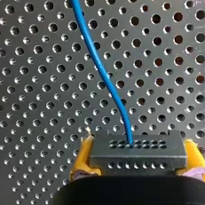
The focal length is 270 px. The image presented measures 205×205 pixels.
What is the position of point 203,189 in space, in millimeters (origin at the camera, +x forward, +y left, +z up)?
(78, -31, -27)

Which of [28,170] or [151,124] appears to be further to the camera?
[28,170]

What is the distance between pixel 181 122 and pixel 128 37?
0.340 ft

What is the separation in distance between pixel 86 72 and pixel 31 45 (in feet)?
0.20

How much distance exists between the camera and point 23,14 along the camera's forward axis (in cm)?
27.4

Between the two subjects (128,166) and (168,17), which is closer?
(128,166)

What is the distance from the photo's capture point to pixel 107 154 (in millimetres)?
110

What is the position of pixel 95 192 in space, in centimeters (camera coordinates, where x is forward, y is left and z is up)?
(8.1, 0.2, -2.7)

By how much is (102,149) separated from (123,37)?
16.8 centimetres

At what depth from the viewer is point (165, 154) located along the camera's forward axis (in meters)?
0.11

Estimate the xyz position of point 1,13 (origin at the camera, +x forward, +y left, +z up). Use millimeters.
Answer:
(278, 98, 87)

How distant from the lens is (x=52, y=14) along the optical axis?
267mm

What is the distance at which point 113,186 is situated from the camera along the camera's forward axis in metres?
0.08

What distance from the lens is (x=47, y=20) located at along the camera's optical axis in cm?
27.0

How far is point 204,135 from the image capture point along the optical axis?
0.27 metres

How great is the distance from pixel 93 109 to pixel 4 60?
0.10 m

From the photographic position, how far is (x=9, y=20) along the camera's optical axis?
0.915ft

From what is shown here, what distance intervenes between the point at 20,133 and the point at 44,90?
0.06m

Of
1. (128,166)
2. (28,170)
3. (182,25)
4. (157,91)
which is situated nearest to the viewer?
(128,166)

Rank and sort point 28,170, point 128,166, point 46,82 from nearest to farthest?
point 128,166 → point 46,82 → point 28,170

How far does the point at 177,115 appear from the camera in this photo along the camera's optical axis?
27.3cm

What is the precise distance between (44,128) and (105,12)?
144mm

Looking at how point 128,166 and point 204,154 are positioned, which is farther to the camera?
point 204,154
